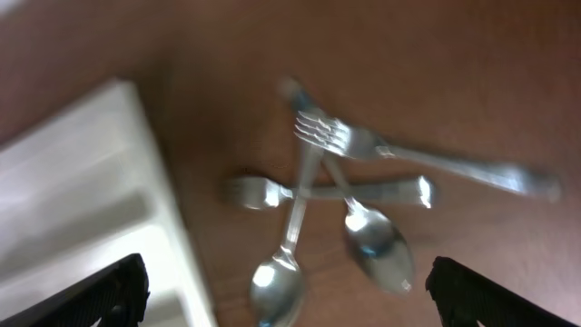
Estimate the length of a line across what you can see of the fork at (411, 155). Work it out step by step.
Actual size: about 19.7 cm
Edge pixels: (295, 126), (559, 193)
Size in pixels = sqrt((559 - 295)^2 + (193 - 126)^2) = 272 px
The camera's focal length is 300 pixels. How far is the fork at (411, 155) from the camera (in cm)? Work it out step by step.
Depth = focal length * actual size / size in pixels = 300 * 19.7 / 272 = 21.7 cm
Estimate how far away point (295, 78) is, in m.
0.249
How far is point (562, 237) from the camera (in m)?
0.204
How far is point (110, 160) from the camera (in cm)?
29.3
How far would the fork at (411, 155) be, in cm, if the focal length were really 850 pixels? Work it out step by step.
Depth = focal length * actual size / size in pixels = 850 * 19.7 / 272 = 61.6 cm
